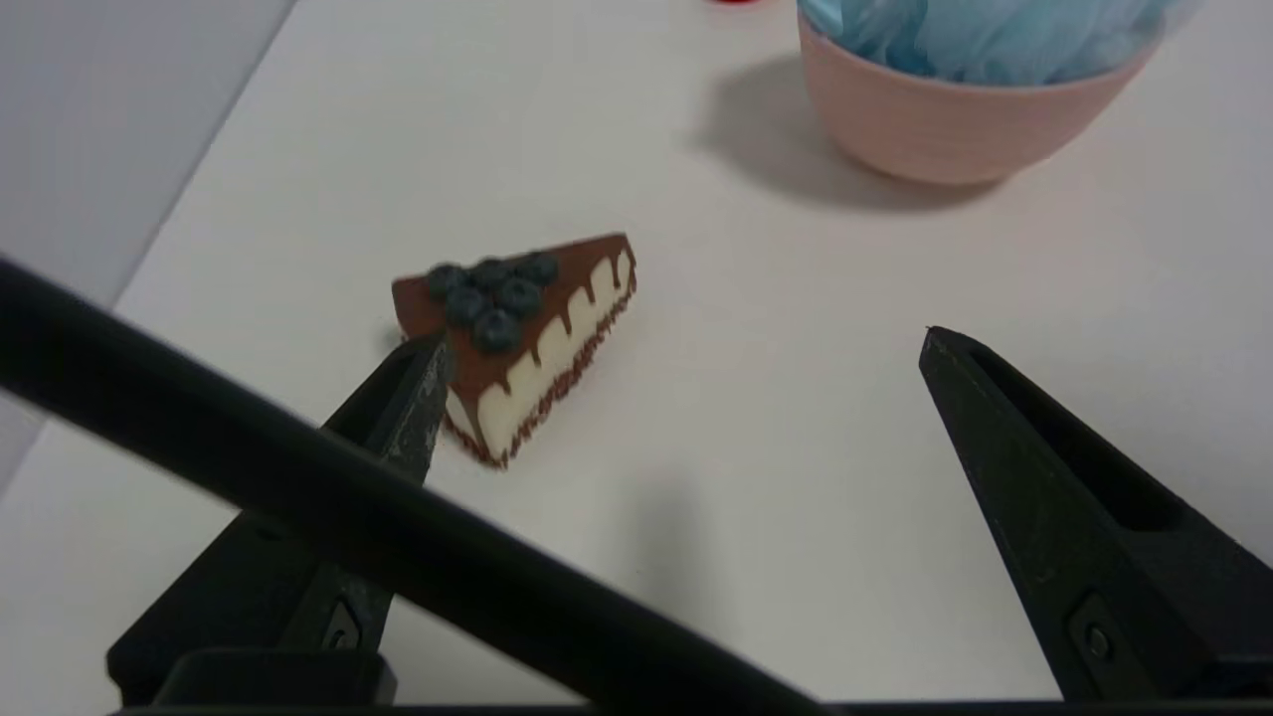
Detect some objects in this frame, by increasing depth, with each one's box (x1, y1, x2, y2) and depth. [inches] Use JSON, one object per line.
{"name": "chocolate cake slice", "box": [393, 234, 636, 468], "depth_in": 8.7}
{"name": "pink bowl", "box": [799, 15, 1155, 185], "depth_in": 10.5}

